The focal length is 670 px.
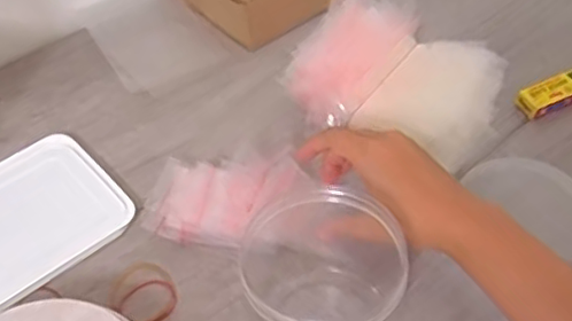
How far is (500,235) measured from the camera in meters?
0.402

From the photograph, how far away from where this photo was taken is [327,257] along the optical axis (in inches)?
19.15

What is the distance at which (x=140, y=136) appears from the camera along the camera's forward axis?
1.919 ft

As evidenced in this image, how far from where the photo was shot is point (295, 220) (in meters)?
0.502

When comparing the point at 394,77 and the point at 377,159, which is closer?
the point at 377,159

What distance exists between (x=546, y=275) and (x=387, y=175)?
0.114m

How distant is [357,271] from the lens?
1.576ft

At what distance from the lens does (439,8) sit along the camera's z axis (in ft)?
2.318

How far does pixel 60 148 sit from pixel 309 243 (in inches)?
9.12

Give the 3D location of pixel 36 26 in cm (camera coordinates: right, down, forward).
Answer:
(-24.8, -13.3, 66.5)

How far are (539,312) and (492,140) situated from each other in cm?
20.1

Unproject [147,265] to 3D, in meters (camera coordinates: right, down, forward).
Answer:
(-0.102, 0.078, 0.490)

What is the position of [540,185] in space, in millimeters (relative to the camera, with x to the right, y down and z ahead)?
(198, 19, 520)

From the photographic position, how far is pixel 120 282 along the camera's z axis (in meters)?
0.480

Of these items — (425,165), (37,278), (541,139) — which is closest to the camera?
(425,165)

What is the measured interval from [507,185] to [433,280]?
0.105m

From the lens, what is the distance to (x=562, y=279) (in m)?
0.386

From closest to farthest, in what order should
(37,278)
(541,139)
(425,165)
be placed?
(425,165), (37,278), (541,139)

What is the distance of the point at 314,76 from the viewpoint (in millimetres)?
560

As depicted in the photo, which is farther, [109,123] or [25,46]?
[25,46]

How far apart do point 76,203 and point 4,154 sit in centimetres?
9.7

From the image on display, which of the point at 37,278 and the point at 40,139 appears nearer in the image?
the point at 37,278

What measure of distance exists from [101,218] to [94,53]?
20.9cm
